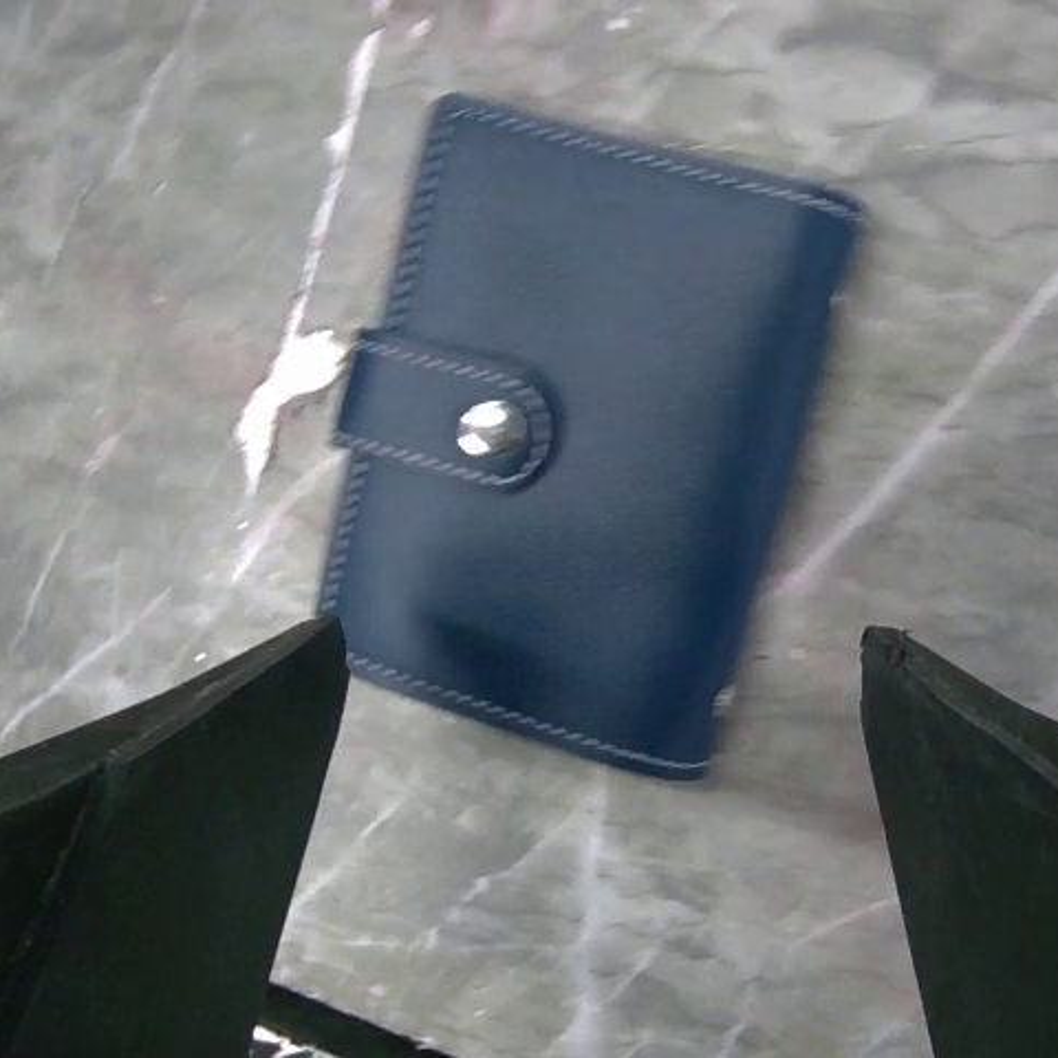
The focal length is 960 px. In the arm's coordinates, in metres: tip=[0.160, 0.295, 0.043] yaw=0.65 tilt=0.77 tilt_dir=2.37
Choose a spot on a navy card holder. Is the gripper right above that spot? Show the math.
Navy card holder: at (585, 369)
Going straight down, the gripper lands at: (614, 619)
Gap right in the picture: about -0.006 m
Gap up in the picture: about 0.043 m
Picture right, in the arm's axes = (cos(yaw), sin(yaw)) = (cos(0.65), sin(0.65)) = (0.796, 0.605)
Picture up, in the arm's axes = (-sin(yaw), cos(yaw)) = (-0.605, 0.796)
Move = gap right * picture right + gap up * picture up = -0.006 * (0.796, 0.605) + 0.043 * (-0.605, 0.796) = (-0.031, 0.031) m
Goal = tip + move = (0.160, 0.295) + (-0.031, 0.031) = (0.129, 0.326) m
Distance to move = sqrt((-0.031)^2 + 0.031^2) = 0.044 m
Lined up (within 0.02 m)? 0.044 >= 0.02, so no
